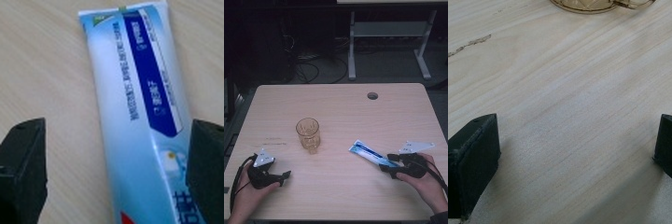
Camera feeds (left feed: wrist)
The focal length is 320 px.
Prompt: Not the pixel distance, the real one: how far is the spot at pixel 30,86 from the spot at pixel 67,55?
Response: About 3.2 centimeters

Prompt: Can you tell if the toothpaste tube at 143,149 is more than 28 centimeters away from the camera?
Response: No

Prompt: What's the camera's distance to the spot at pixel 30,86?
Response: About 19.1 centimeters

